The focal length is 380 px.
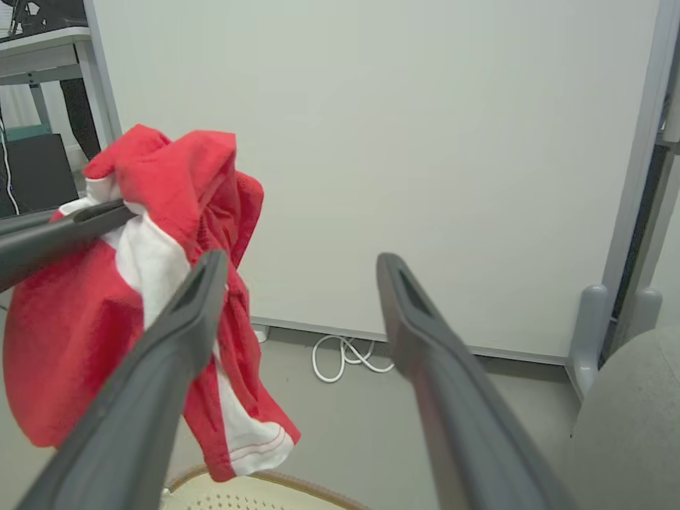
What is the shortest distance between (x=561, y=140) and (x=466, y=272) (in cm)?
27.3

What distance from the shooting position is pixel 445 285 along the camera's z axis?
2.522 ft

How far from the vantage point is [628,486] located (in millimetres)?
353

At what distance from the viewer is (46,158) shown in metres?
1.729

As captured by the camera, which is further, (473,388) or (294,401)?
(294,401)

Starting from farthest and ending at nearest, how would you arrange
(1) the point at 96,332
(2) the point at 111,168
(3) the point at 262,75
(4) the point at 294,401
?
1. (4) the point at 294,401
2. (3) the point at 262,75
3. (2) the point at 111,168
4. (1) the point at 96,332

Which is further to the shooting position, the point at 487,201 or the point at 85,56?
the point at 85,56

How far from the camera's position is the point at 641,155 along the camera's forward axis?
60.1 cm

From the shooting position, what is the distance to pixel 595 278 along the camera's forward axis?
696 millimetres

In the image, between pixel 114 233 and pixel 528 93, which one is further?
pixel 528 93

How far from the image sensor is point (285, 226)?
800 mm

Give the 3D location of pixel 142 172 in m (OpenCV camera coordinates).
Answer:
(-0.080, -0.033, 0.146)

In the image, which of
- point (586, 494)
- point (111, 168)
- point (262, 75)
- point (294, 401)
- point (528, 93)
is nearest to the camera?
point (111, 168)

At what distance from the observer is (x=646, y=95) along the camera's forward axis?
1.858 feet

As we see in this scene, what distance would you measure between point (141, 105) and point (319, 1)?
0.431 meters

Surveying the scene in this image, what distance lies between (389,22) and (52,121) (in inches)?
84.47

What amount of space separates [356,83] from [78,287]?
600mm

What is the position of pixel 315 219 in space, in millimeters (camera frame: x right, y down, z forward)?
(-52, -73, 777)

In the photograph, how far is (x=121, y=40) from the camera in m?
0.715

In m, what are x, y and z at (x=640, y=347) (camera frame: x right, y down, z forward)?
(0.325, 0.101, 0.435)

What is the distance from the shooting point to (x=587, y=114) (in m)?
0.594

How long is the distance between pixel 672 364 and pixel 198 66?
82.0 centimetres

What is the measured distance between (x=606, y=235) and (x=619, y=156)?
0.132 metres
